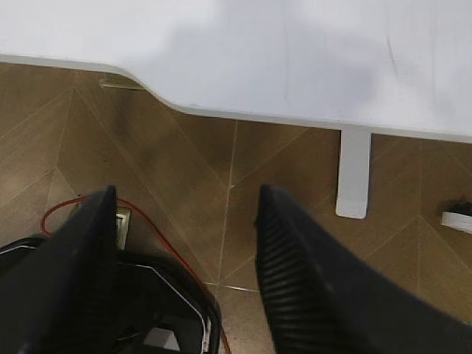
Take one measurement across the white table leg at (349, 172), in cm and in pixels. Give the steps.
Real size ≈ 6.2 cm
Edges: (339, 172), (368, 174)
Size in pixels = √((368 − 339)² + (174 − 172)²) = 29 px
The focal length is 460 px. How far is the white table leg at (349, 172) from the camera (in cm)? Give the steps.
Distance from the camera = focal length × real size ÷ size in pixels = 460 × 6.2 ÷ 29 = 98.3 cm
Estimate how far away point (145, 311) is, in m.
0.984
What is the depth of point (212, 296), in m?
1.033
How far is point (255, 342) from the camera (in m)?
1.001
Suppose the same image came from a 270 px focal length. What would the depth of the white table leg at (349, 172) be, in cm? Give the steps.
Distance from the camera = focal length × real size ÷ size in pixels = 270 × 6.2 ÷ 29 = 57.7 cm
